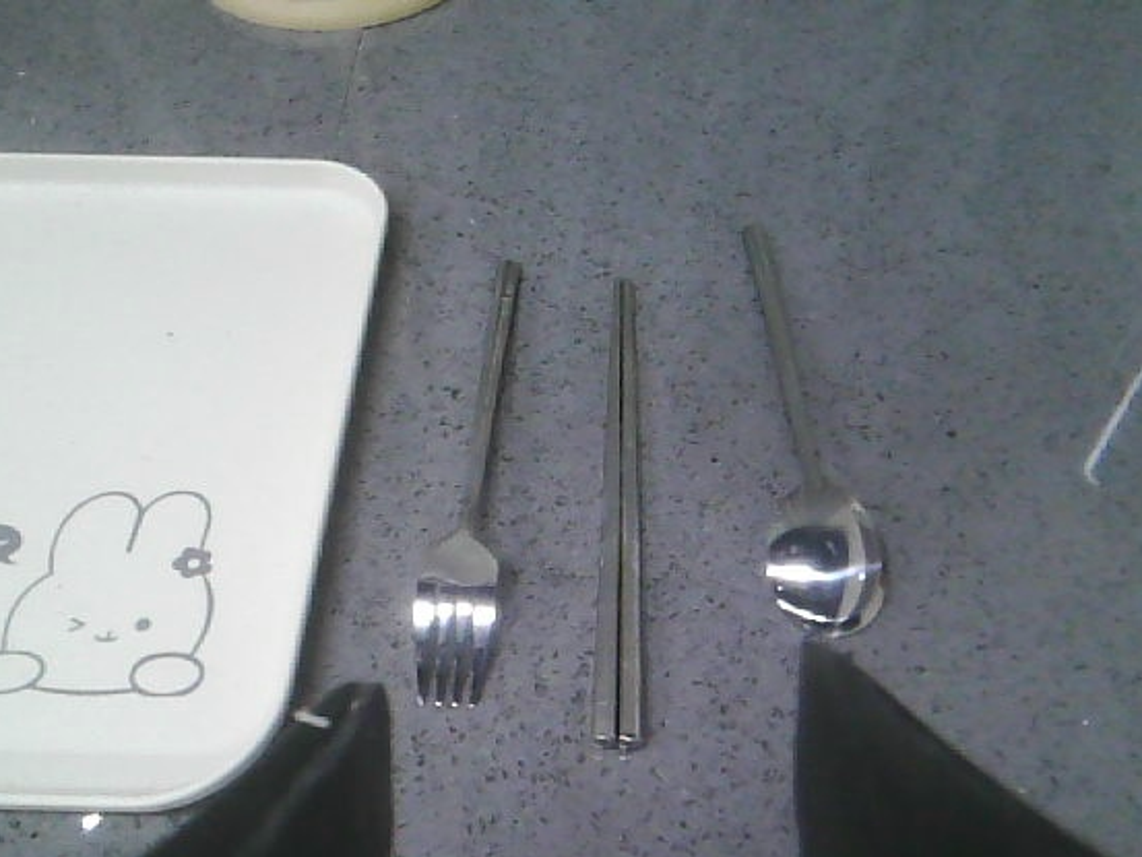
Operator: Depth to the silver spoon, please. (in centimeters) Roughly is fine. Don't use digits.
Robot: Thirty-two centimetres
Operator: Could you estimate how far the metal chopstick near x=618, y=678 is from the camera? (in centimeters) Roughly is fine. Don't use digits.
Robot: Thirty centimetres
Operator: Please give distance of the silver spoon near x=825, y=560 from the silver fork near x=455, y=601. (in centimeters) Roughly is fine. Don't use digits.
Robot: Twelve centimetres
